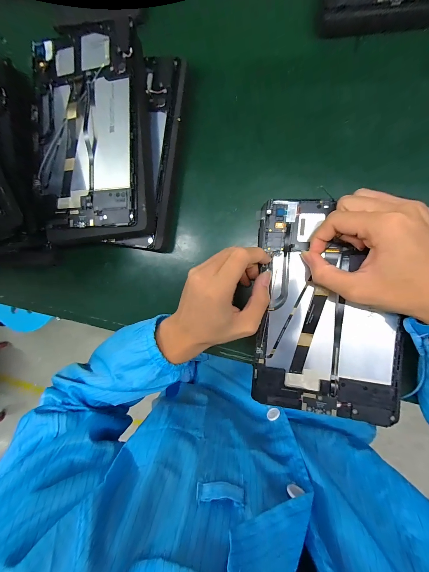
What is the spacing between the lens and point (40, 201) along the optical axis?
0.295m

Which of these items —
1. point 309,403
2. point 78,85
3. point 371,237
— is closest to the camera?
point 371,237

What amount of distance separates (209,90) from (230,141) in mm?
67

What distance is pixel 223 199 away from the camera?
1.049 feet

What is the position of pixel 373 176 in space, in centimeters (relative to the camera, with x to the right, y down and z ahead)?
(19.8, -13.7, 28.3)

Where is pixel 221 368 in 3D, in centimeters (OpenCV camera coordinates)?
(1.3, 15.7, 43.3)

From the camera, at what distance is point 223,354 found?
309 millimetres

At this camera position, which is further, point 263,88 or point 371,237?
point 263,88

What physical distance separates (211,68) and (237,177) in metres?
0.134

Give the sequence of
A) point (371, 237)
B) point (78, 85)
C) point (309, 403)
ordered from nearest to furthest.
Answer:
point (371, 237) → point (309, 403) → point (78, 85)

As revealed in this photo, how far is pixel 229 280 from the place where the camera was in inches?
8.69

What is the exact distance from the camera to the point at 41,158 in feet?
0.976

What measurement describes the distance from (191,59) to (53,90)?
0.183 meters

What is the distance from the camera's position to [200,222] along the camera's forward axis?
0.321 meters

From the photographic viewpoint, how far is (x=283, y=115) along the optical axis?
0.292 m

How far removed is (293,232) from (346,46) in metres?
0.222

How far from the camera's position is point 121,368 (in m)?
0.273

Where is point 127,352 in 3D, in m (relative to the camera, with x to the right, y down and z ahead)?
(-0.106, 0.082, 0.278)

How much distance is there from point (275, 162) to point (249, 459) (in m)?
0.354

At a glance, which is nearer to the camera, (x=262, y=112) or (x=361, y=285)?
(x=361, y=285)

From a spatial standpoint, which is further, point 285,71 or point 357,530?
point 285,71

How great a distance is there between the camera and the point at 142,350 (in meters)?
0.275

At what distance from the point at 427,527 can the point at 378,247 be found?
0.264 meters
